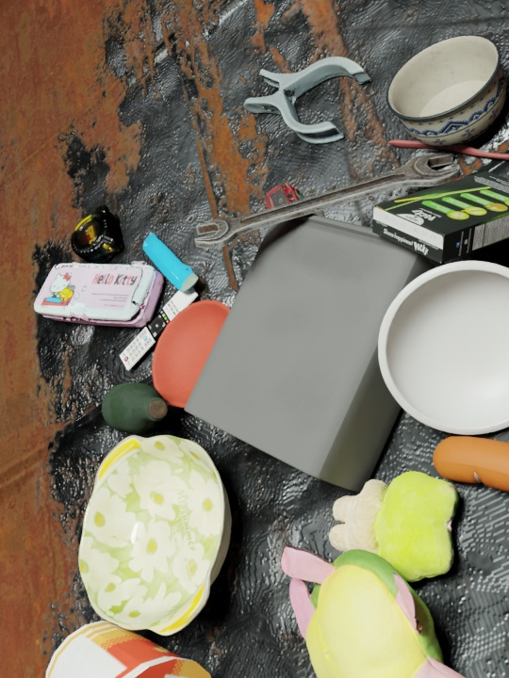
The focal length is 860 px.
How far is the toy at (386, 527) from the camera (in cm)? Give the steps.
Opposite edges: (329, 531), (452, 531)
True size across the line of sight ≈ 10.4 cm
Size in the image = 452 - 329 = 123 px
Distance = focal length * true size / size in the image = 860 * 10.4 / 123 = 72.7 cm
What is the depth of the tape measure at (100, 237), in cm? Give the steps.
Opposite edges: (102, 205), (102, 263)
True size across the line of sight ≈ 7.5 cm
Size in the image = 263 - 205 = 58 px
Distance = focal length * true size / size in the image = 860 * 7.5 / 58 = 111.2 cm
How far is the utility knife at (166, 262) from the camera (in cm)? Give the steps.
Opposite edges: (144, 239), (194, 286)
True size across the line of sight ≈ 8.3 cm
Size in the image = sqrt((194 - 144)^2 + (286 - 239)^2) = 69 px
Distance = focal length * true size / size in the image = 860 * 8.3 / 69 = 103.4 cm
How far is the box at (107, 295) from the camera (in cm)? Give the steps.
Opposite edges: (40, 289), (160, 296)
True size across the line of sight ≈ 15.0 cm
Size in the image = sqrt((160 - 40)^2 + (296 - 289)^2) = 120 px
Distance = focal length * true size / size in the image = 860 * 15.0 / 120 = 107.5 cm
